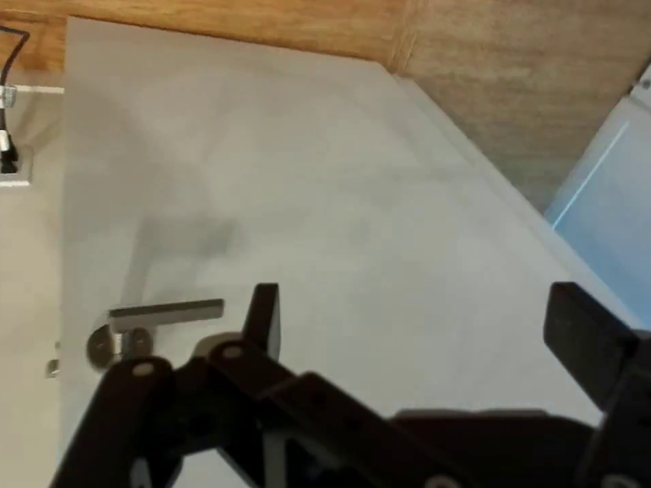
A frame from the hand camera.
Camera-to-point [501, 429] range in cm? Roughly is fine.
9 centimeters
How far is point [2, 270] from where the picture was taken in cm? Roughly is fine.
73 centimeters
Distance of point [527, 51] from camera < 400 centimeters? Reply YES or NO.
YES
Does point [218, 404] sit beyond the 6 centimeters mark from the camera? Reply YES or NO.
YES
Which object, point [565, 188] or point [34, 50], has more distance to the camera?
point [565, 188]
